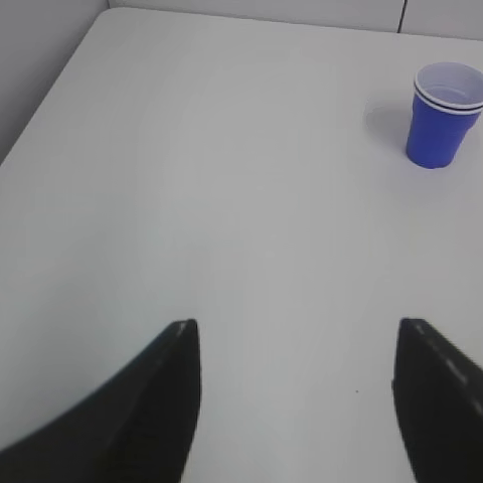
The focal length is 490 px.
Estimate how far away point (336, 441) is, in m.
0.336
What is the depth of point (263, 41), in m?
0.655
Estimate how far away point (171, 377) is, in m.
0.096
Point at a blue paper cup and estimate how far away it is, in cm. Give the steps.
Pixel: (443, 113)
Endpoints: (414, 96), (467, 130)
Span in the image = √((467 - 414)² + (130 - 96)²) = 63 px
True span ≈ 6.0 cm
Distance from the camera = focal length · true span / span in the image = 490 · 6.0 / 63 = 46.7 cm
